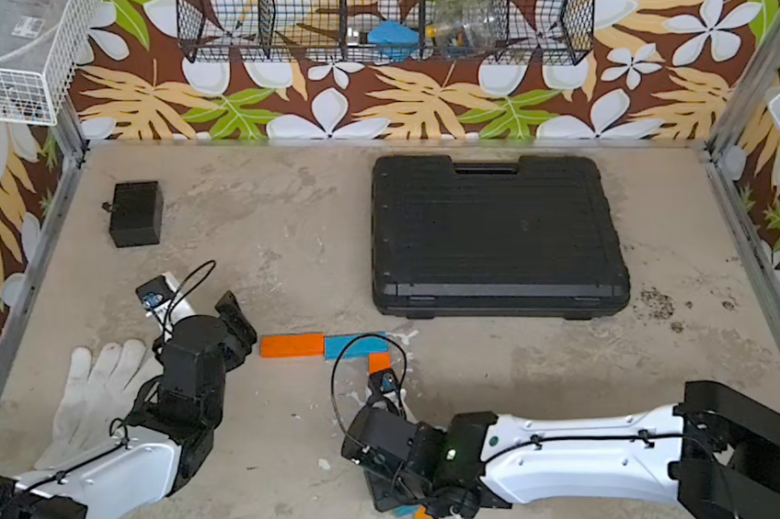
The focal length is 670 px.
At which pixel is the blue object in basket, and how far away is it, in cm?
(395, 39), 96.4 cm
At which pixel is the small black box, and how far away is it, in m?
(135, 208), 1.087 m
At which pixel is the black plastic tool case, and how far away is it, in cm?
(533, 235), 100.8 cm
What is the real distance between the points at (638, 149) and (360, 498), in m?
0.815
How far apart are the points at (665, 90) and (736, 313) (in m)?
0.406
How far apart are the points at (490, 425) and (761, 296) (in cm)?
69.2
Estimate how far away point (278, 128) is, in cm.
125.1
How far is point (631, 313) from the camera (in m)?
1.012
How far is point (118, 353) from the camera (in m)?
0.959
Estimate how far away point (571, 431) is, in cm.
54.7
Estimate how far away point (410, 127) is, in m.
1.248
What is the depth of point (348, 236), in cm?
109.8
